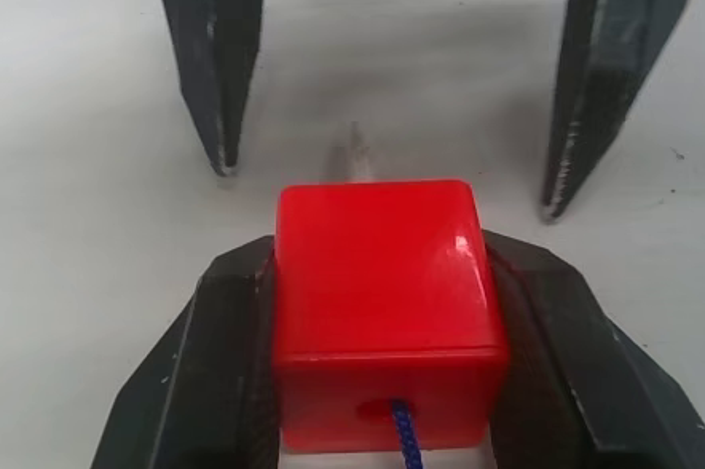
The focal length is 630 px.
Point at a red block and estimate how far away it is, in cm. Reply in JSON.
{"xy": [388, 307], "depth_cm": 7.8}
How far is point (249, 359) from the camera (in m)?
0.065
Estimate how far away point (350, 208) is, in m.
0.089
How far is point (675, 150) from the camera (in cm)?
11.8
